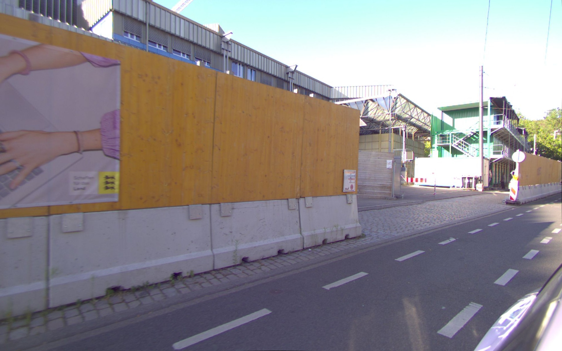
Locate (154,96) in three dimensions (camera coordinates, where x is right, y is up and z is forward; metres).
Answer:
(-1.66, 0.99, 3.95)

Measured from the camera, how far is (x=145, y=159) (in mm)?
3920

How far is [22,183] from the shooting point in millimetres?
3136

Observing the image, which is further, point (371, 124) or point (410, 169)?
point (371, 124)

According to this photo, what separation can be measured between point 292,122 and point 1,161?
4.20m

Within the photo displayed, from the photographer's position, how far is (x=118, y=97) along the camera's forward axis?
3672 mm

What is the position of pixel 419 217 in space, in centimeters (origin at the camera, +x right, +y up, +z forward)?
(495, -151, 1009)

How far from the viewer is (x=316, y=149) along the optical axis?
6.17 meters

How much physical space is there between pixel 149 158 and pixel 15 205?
1.44 m

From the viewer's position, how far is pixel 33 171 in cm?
318

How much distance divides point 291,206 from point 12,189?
4.09m

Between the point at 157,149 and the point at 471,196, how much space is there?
69.7 ft

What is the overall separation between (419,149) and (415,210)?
36.2m

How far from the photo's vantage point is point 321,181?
249 inches

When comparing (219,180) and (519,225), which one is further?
(519,225)

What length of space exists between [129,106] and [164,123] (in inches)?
19.3

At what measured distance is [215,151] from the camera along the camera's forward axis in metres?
4.62

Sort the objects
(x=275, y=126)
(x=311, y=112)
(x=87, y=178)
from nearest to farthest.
(x=87, y=178), (x=275, y=126), (x=311, y=112)

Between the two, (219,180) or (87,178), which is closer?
(87,178)

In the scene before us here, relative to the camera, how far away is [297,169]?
5.84 m

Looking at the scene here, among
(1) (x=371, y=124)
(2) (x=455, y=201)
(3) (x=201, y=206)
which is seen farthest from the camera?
(1) (x=371, y=124)

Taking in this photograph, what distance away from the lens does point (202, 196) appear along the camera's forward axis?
448cm

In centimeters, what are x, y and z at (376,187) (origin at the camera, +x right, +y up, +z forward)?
(541, -81, 1581)
